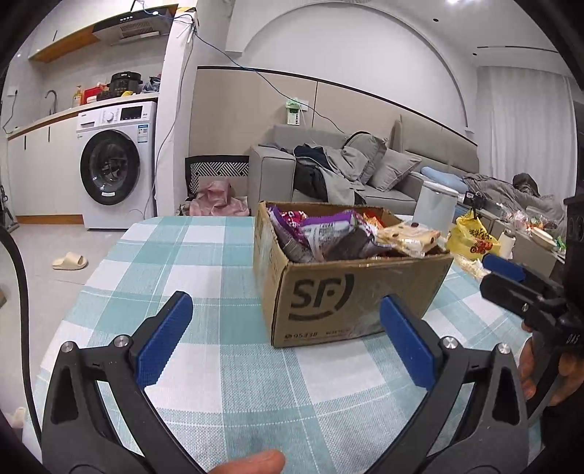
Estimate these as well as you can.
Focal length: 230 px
(1) Which is nearer in depth, point (219, 223) or point (294, 195)?
Solution: point (219, 223)
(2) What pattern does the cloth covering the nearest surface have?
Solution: Checkered
(3) Checking: how far is the brown cardboard SF box @ (347, 292) from my camera right now?
Solution: 22.3 centimeters
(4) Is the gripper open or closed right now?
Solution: Open
(5) Where along the depth axis is the checked table @ (190, 263), counting from the camera?
Solution: 39.6 centimeters
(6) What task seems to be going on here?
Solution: Picking up packaged items
